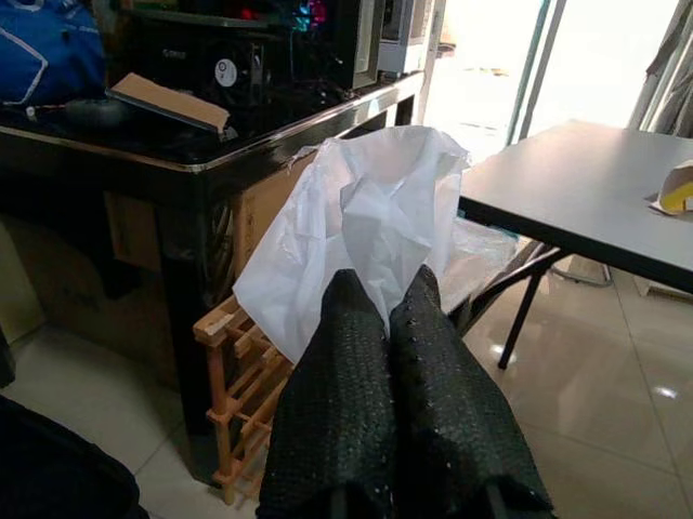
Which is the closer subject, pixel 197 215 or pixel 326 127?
pixel 197 215

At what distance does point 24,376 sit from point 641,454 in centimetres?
143.5

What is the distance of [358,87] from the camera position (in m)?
1.008

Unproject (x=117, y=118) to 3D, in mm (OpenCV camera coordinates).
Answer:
(-317, -189, 606)

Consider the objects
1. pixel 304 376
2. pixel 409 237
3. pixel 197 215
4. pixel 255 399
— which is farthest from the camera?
pixel 255 399

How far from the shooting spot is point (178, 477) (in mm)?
857

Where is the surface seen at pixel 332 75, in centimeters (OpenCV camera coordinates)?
(-2.5, -38.3, 93.1)

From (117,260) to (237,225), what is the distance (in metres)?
0.289

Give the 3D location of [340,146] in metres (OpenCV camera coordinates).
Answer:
(-0.001, -0.035, 0.141)

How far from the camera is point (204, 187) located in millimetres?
556

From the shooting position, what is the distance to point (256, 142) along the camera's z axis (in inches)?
25.51

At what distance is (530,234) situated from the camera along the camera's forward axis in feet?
1.432

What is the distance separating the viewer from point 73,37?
73.9cm

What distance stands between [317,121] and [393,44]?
0.526m

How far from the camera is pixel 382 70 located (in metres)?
1.226

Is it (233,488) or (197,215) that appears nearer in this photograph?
(197,215)

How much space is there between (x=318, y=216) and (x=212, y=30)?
85.7 centimetres

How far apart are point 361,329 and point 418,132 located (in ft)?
0.296

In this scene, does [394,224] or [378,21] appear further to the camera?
[378,21]

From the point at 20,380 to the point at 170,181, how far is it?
0.821m

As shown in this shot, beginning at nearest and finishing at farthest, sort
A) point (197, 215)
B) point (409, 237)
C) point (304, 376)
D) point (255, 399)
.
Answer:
1. point (304, 376)
2. point (409, 237)
3. point (197, 215)
4. point (255, 399)

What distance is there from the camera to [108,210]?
2.488 ft

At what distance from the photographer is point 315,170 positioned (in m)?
0.137
